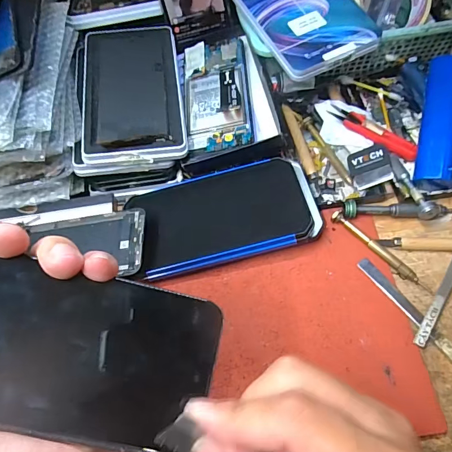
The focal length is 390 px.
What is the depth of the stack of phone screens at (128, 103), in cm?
41.7
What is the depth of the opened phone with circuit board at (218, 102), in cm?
42.1
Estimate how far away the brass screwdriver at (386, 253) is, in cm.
35.9
